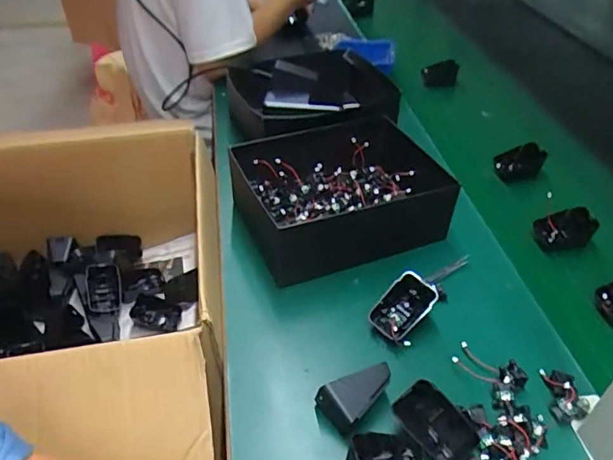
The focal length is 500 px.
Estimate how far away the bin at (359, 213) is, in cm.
66.5
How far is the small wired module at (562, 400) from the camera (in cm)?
47.5
